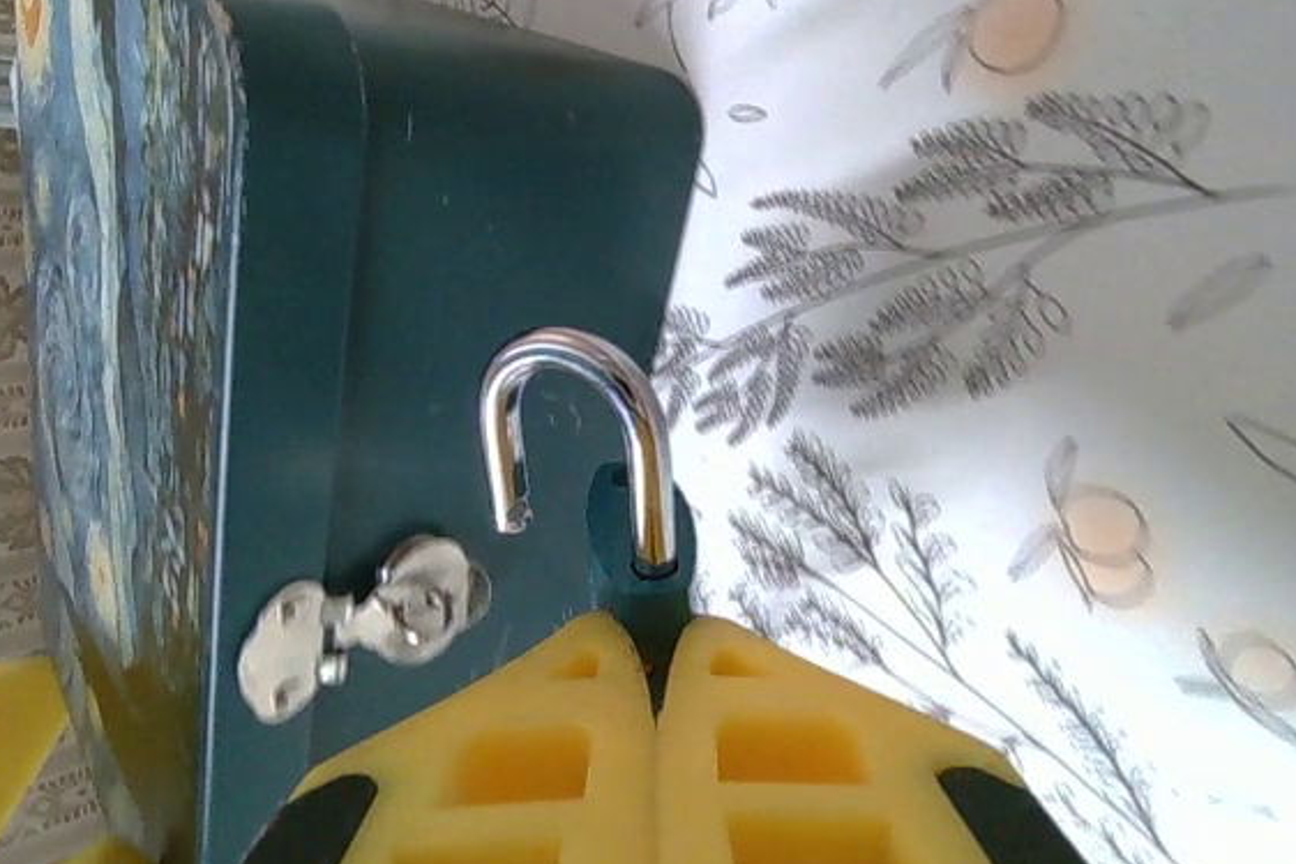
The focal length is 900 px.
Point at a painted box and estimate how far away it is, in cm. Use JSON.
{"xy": [310, 192], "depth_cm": 10.2}
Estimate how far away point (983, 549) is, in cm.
11.7
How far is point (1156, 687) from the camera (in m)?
0.102
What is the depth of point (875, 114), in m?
0.123
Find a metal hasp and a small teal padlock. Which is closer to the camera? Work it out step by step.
Metal hasp: at (430, 595), depth ≈ 13.9 cm
Small teal padlock: at (639, 521), depth ≈ 9.0 cm
Depths: 9.0 < 13.9
Answer: small teal padlock
